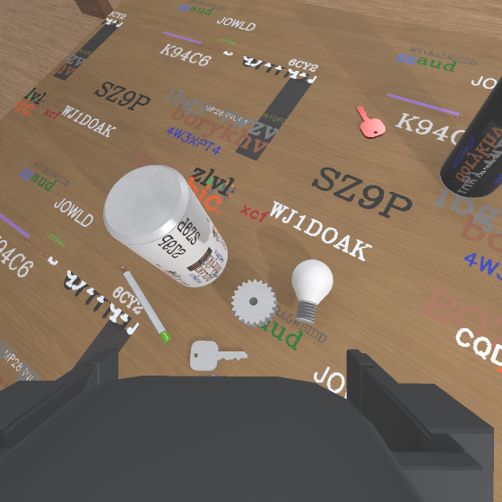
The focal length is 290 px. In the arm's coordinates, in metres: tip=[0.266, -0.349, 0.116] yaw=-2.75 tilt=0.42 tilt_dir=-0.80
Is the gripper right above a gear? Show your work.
Gear: at (250, 298)
Where the gripper would land: (267, 372)
Offset right in the image: about -0.012 m
Offset up in the image: about 0.065 m
Image right, in the arm's axes = (cos(yaw), sin(yaw)) = (cos(-2.75), sin(-2.75)) = (-0.924, -0.382)
Image up, in the arm's axes = (-sin(yaw), cos(yaw)) = (0.382, -0.924)
Move = offset right * image right + offset up * image up = -0.012 * (-0.924, -0.382) + 0.065 * (0.382, -0.924) = (0.036, -0.055) m
Goal = tip + move = (0.266, -0.349) + (0.036, -0.055) = (0.302, -0.404) m
Length of the move = sqrt(0.036^2 + (-0.055)^2) = 0.066 m
Lined up (within 0.02 m)? 0.066 >= 0.02, so no
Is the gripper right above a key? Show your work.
Key: at (211, 355)
Where the gripper would land: (267, 372)
Offset right in the image: about -0.053 m
Offset up in the image: about 0.014 m
Image right, in the arm's axes = (cos(yaw), sin(yaw)) = (cos(-2.75), sin(-2.75)) = (-0.924, -0.382)
Image up, in the arm's axes = (-sin(yaw), cos(yaw)) = (0.382, -0.924)
Move = offset right * image right + offset up * image up = -0.053 * (-0.924, -0.382) + 0.014 * (0.382, -0.924) = (0.054, 0.007) m
Goal = tip + move = (0.266, -0.349) + (0.054, 0.007) = (0.320, -0.342) m
Length of the move = sqrt(0.054^2 + 0.007^2) = 0.054 m
Lined up (within 0.02 m)? 0.054 >= 0.02, so no
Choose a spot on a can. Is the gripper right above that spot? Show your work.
Can: at (166, 225)
Where the gripper would land: (267, 372)
Offset right in the image: about -0.052 m
Offset up in the image: about 0.092 m
Image right, in the arm's axes = (cos(yaw), sin(yaw)) = (cos(-2.75), sin(-2.75)) = (-0.924, -0.382)
Image up, in the arm's axes = (-sin(yaw), cos(yaw)) = (0.382, -0.924)
Move = offset right * image right + offset up * image up = -0.052 * (-0.924, -0.382) + 0.092 * (0.382, -0.924) = (0.083, -0.065) m
Goal = tip + move = (0.266, -0.349) + (0.083, -0.065) = (0.349, -0.414) m
Length of the move = sqrt(0.083^2 + (-0.065)^2) = 0.105 m
Lined up (within 0.02 m)? 0.105 >= 0.02, so no
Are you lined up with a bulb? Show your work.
Bulb: at (310, 288)
Where the gripper would land: (267, 372)
Offset right in the image: about 0.043 m
Offset up in the image: about 0.068 m
Image right, in the arm's axes = (cos(yaw), sin(yaw)) = (cos(-2.75), sin(-2.75)) = (-0.924, -0.382)
Image up, in the arm's axes = (-sin(yaw), cos(yaw)) = (0.382, -0.924)
Move = offset right * image right + offset up * image up = 0.043 * (-0.924, -0.382) + 0.068 * (0.382, -0.924) = (-0.014, -0.079) m
Goal = tip + move = (0.266, -0.349) + (-0.014, -0.079) = (0.252, -0.428) m
Length of the move = sqrt((-0.014)^2 + (-0.079)^2) = 0.080 m
Lined up (within 0.02 m)? 0.080 >= 0.02, so no
